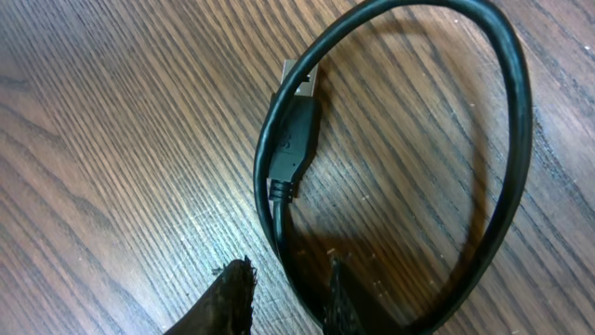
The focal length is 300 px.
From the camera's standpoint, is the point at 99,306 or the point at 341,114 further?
the point at 99,306

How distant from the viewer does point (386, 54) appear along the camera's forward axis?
9.7 centimetres

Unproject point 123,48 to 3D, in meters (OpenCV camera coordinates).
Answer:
(-0.073, -0.050, 0.127)

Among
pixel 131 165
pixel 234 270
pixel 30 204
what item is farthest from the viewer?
pixel 30 204

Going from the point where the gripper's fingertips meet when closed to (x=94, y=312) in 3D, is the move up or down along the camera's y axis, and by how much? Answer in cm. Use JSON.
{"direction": "down", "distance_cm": 3.5}

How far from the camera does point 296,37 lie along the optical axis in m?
0.10

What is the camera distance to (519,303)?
0.09 meters

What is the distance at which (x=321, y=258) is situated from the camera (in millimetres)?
108

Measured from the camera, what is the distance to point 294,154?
0.328ft

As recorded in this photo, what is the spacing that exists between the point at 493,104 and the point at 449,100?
0.01 metres

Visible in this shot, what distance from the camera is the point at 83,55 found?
13.4 cm

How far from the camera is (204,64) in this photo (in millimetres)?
116

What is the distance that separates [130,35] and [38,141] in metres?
0.07

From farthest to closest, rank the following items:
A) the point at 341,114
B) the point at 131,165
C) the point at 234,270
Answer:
1. the point at 131,165
2. the point at 341,114
3. the point at 234,270

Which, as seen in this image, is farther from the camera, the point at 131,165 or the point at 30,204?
the point at 30,204

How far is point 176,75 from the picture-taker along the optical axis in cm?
12.0

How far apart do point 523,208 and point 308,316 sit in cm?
8.0

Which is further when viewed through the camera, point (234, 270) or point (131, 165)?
point (131, 165)

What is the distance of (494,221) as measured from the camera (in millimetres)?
89

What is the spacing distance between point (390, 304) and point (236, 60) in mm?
103

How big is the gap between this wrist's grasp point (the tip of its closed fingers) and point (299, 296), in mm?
18

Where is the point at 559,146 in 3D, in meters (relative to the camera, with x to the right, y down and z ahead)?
(0.076, -0.006, 0.086)

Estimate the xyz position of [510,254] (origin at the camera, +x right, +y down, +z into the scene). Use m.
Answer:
(0.066, 0.027, 0.091)

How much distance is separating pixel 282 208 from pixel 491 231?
6.5 cm

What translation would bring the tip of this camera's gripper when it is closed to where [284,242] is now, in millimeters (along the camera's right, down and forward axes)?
(-4, -8, 13)

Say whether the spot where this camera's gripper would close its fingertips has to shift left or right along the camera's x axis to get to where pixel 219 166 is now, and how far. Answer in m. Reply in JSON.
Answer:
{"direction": "left", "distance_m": 0.029}
